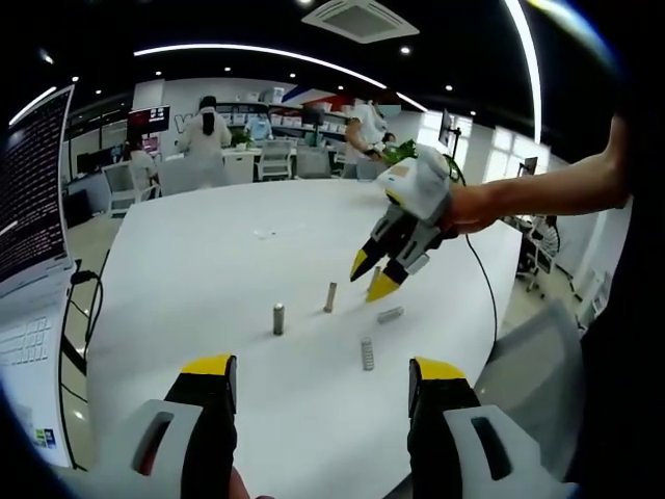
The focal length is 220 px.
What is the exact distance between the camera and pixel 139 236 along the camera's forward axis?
1.584ft

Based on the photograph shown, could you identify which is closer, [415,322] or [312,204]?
[415,322]

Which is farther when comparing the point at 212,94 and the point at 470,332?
the point at 212,94

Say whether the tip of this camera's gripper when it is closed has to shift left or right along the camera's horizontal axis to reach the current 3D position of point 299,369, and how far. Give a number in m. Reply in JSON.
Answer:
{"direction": "left", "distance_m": 0.041}

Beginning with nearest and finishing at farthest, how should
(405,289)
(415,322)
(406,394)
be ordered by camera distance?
(406,394), (415,322), (405,289)

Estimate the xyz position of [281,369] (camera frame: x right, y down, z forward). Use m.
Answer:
(-0.062, 0.147, 0.263)

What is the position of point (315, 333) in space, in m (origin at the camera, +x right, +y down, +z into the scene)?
(-0.019, 0.115, 0.328)

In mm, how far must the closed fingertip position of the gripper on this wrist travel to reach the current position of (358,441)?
171

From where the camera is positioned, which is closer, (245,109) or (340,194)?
(340,194)

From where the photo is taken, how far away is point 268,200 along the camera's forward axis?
2.769ft

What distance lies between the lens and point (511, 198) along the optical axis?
0.20 metres

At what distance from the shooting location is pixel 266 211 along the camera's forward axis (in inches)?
28.89

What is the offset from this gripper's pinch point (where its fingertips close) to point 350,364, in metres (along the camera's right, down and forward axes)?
(0.029, 0.090, 0.170)

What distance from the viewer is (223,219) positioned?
63.7cm

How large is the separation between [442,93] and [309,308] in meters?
6.19

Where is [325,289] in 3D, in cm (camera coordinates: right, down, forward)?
(-0.4, 5.8, 42.2)

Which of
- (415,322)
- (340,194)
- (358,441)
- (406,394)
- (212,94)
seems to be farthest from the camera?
(212,94)

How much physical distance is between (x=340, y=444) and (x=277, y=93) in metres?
6.43

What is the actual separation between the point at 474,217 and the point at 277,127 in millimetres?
5875

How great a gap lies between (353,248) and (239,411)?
468 millimetres

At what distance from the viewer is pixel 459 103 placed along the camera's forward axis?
360.8 centimetres

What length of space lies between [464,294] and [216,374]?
1.797 feet

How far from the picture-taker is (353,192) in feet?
3.68

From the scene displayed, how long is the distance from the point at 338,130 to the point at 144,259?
6348 millimetres

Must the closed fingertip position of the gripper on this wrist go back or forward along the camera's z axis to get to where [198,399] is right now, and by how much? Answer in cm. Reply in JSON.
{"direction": "back", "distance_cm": 5.7}

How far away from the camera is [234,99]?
406.7 centimetres

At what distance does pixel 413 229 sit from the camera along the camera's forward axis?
0.28m
